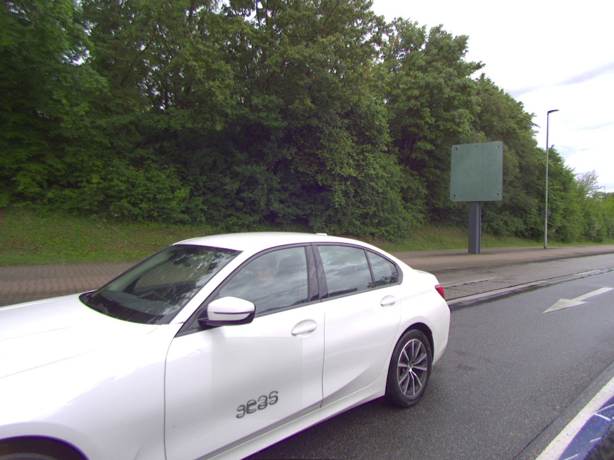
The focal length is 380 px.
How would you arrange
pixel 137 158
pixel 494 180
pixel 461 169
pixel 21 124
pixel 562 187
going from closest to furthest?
pixel 21 124 → pixel 137 158 → pixel 494 180 → pixel 461 169 → pixel 562 187

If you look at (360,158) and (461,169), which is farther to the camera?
(461,169)

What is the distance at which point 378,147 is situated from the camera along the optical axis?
68.2 ft

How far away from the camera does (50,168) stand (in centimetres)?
1417

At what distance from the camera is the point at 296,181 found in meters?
18.6

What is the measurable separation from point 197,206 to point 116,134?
168 inches

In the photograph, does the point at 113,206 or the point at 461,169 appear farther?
the point at 461,169

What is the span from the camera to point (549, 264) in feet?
57.1

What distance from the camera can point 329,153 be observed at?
17285mm

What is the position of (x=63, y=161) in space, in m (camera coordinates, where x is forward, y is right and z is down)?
(14.46, -9.36, -2.52)

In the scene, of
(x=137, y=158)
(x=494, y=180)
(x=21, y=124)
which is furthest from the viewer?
(x=494, y=180)

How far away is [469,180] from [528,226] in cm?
2005

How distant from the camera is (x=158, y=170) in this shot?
15.6 metres

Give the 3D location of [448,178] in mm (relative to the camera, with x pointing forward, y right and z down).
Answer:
(27894, 10325, -3647)

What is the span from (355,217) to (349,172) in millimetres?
4635

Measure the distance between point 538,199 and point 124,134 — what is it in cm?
3578

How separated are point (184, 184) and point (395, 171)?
1253 centimetres

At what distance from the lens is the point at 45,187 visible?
1485cm

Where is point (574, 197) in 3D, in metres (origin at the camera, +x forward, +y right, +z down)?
(43.05, 29.82, -3.51)

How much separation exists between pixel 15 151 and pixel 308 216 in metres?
12.7

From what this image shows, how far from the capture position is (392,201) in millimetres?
23595

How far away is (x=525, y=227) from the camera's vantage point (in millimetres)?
37183

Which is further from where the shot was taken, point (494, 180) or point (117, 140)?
point (494, 180)
